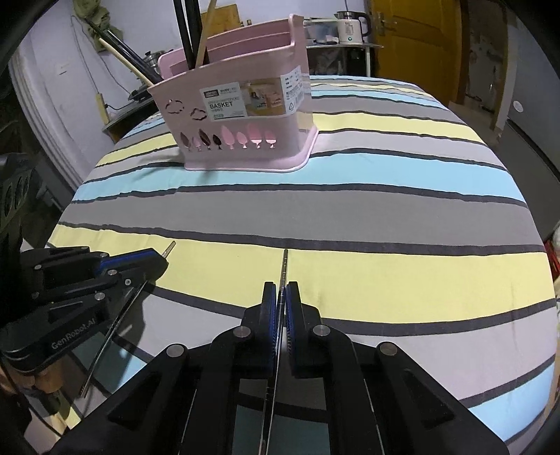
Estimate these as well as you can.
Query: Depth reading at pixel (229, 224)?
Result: About 16.3cm from the camera.
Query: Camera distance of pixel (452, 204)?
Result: The depth is 12.8cm.
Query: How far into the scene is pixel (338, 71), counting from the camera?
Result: I'd say 120.0cm.
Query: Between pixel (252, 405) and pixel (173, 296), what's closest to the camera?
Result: It looks like pixel (252, 405) is nearer.
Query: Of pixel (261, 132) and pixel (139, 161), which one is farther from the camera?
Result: I think pixel (139, 161).
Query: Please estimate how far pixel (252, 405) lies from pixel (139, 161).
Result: Around 34.9cm.
